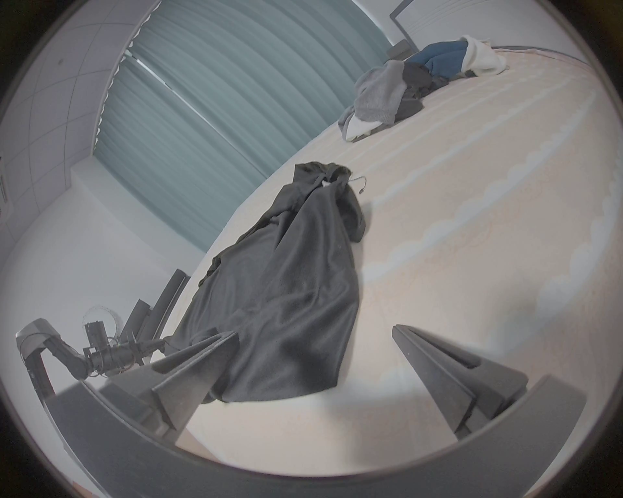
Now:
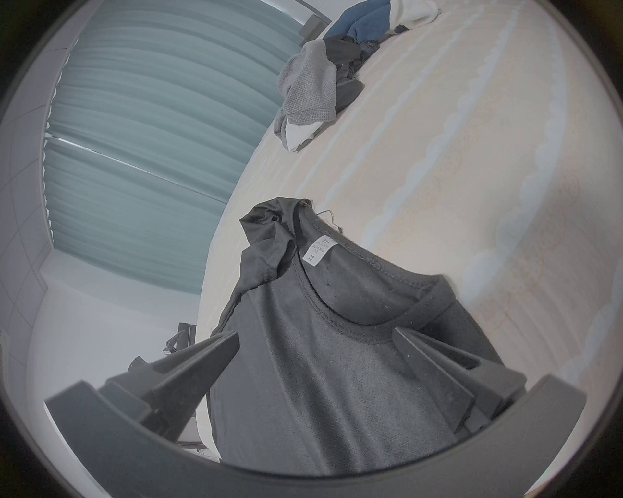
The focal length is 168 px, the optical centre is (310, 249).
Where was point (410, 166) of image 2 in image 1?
[434, 155]
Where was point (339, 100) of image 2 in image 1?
[400, 110]
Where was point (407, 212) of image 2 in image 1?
[423, 177]
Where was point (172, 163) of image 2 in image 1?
[233, 124]
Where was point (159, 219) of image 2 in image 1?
[200, 168]
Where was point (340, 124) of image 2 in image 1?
[394, 128]
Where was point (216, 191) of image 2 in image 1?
[262, 164]
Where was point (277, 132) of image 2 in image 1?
[341, 124]
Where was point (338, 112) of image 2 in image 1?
[396, 120]
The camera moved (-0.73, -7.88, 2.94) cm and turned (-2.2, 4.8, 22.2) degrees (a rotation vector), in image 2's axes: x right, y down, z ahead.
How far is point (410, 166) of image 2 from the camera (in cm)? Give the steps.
In image 1: (434, 155)
Lens distortion: too large to triangulate
Depth: about 11.2 cm
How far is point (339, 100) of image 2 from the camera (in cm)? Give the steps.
In image 1: (400, 110)
Lens distortion: too large to triangulate
Depth: about 20.8 cm
